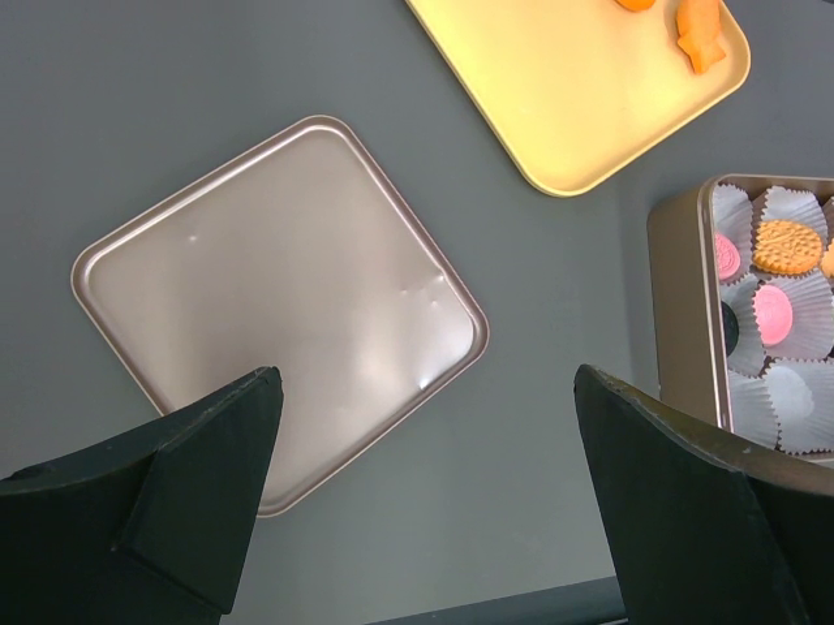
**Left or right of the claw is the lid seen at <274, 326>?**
Left.

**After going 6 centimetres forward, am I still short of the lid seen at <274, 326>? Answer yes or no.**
Yes.

